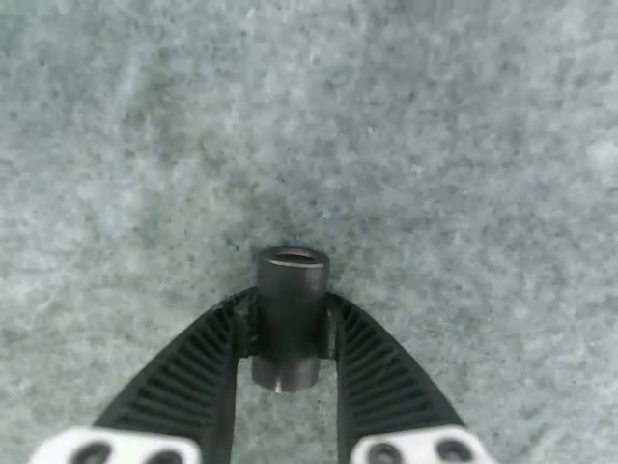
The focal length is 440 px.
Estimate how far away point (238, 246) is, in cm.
11.7
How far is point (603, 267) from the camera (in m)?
0.120
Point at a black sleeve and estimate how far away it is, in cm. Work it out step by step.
Position in the image: (290, 286)
Endpoints: (288, 392), (295, 246)
Size in the image = √((295 - 288)² + (392 - 246)²) = 146 px
True size ≈ 3.7 cm
Depth = focal length × true size / size in the image = 440 × 3.7 / 146 = 11.2 cm
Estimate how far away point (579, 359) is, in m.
0.124
